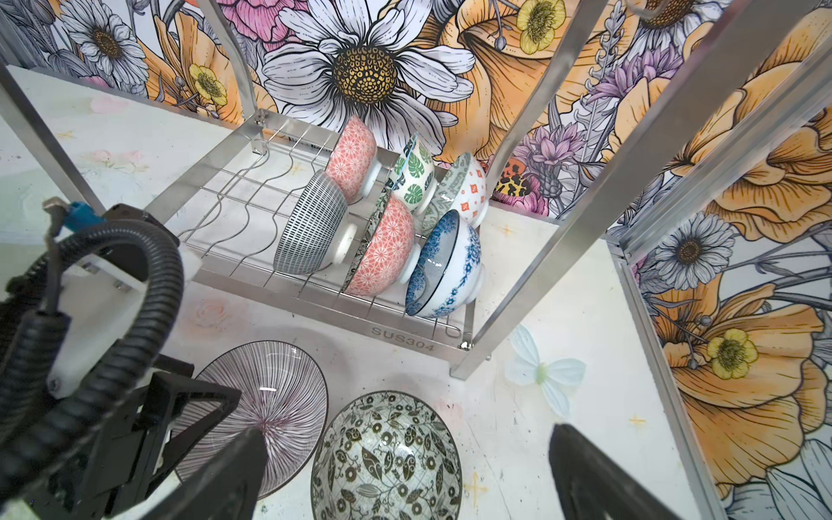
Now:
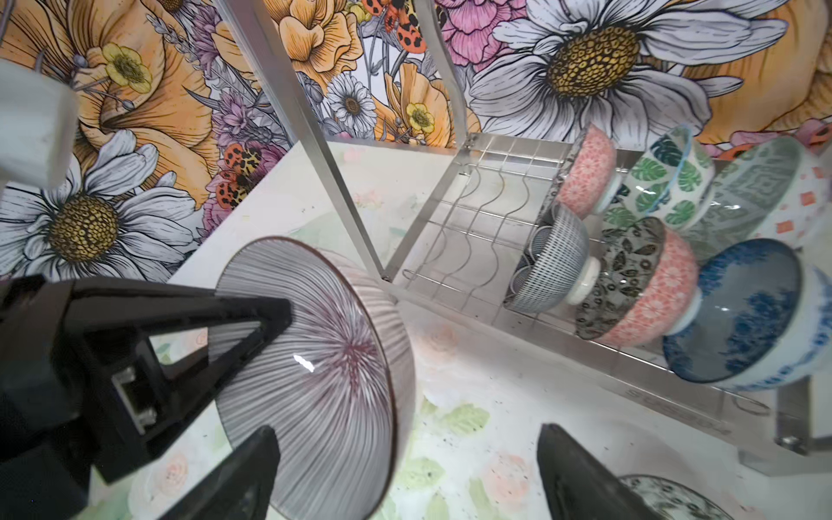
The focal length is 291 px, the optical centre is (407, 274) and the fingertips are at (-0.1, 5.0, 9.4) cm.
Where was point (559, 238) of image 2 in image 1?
[313, 196]
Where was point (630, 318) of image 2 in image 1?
[366, 263]
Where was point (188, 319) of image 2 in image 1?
out of view
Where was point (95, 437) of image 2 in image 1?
out of view
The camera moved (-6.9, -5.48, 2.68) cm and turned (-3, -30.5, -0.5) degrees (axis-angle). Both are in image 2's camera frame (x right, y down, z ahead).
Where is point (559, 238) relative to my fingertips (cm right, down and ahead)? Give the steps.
Match in image 1: (313, 196)
Lens distortion: small
With the camera's turn undone = (313, 196) rotated by (3, 30.5, 0.5) degrees = (473, 181)
Shift in x = 473 − 559 = -86 px
Pixels from centre = 473 − 407 = 66 px
Depth = (focal length × move right − pixels from centre × move ahead) / shift = (291 × (-6.9) − 66 × 2.68) / (-86) = (-2007.9 − 176.88) / (-86) = -2184.78 / (-86) = 25.4 cm
Right of the camera ≈ 13.2 cm
Down from the camera ≈ -3.0 cm
Offset = (right, down, depth) − fingertips = (13.2, -3.0, 25.4) − (-0.1, 5.0, 9.4) = (13.3, -8.0, 16.0) cm
Between the fingers? no
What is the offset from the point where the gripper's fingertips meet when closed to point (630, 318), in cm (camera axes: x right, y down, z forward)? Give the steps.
Match in image 1: (366, 263)
Lens distortion: small
With the camera's turn undone = (366, 263) rotated by (3, 30.5, 0.5) degrees = (528, 246)
Shift in x = 528 − 630 = -102 px
Pixels from centre = 528 − 407 = 121 px
Depth = (focal length × move right − pixels from centre × move ahead) / shift = (291 × (-6.9) − 121 × 2.68) / (-102) = (-2007.9 − 324.28) / (-102) = -2332.18 / (-102) = 22.9 cm
Right of the camera ≈ 17.6 cm
Down from the camera ≈ 3.1 cm
Offset = (right, down, depth) − fingertips = (17.6, 3.1, 22.9) − (-0.1, 5.0, 9.4) = (17.7, -1.9, 13.5) cm
Between the fingers? no
